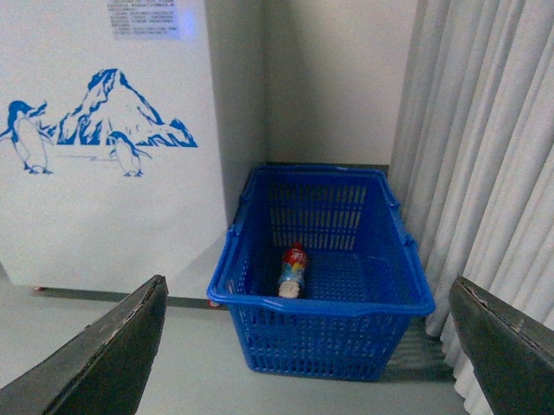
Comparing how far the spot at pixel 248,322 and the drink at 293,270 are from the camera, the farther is the drink at 293,270.
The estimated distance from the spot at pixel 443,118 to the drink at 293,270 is 18.2 inches.
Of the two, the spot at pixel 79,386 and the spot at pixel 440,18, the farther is the spot at pixel 440,18.
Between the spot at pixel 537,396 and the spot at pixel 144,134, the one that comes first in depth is the spot at pixel 537,396.
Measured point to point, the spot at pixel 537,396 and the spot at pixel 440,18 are 31.6 inches apart.
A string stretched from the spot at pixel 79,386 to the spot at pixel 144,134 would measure 22.0 inches.
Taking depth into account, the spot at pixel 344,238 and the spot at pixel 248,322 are 17.0 inches apart.
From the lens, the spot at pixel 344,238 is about 36.8 inches away.
